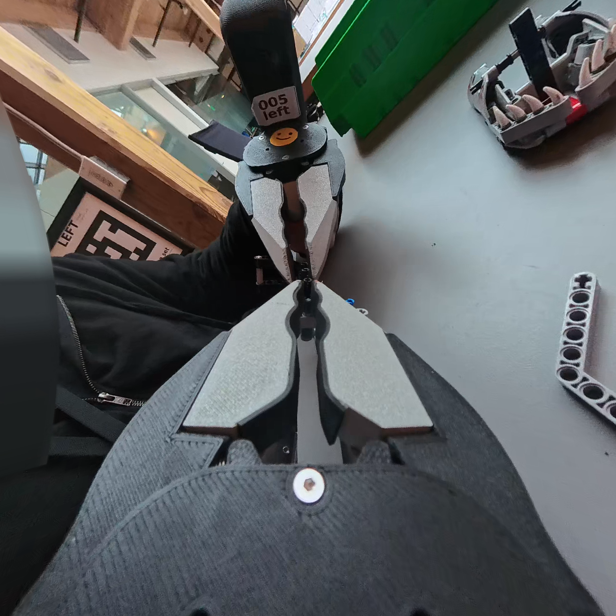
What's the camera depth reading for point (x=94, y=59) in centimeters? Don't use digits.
three hundred twenty-four centimetres
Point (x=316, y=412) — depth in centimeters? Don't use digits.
nineteen centimetres
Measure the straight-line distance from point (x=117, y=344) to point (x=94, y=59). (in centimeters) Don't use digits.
four hundred ninety-seven centimetres
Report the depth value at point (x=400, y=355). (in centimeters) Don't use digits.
nine centimetres
